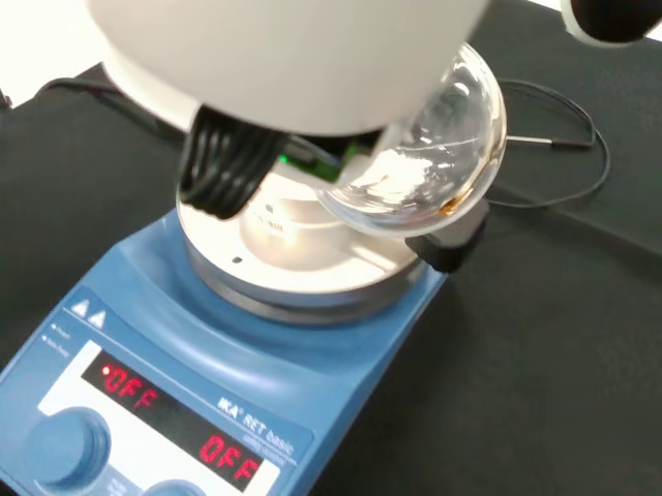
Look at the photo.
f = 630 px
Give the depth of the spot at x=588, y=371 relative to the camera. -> 38.2 cm from the camera.
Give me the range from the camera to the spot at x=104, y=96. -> 55.2 cm or so.
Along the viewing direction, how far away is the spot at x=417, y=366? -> 37.8 cm, roughly.
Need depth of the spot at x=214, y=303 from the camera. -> Depth: 32.8 cm.
